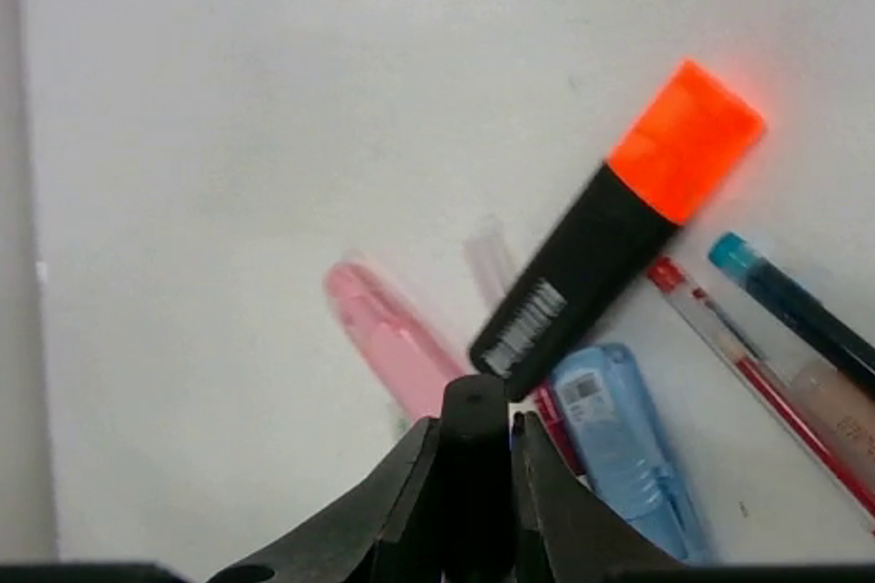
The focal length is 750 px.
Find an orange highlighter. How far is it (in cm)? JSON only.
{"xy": [608, 235], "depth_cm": 19.4}
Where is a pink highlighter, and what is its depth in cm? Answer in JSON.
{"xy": [476, 536], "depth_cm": 12.9}
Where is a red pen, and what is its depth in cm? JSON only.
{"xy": [788, 423], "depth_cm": 18.7}
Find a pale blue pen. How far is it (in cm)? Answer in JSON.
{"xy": [635, 443], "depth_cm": 20.5}
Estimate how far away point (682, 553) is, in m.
0.20
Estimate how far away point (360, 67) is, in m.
0.28
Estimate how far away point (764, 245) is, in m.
0.19
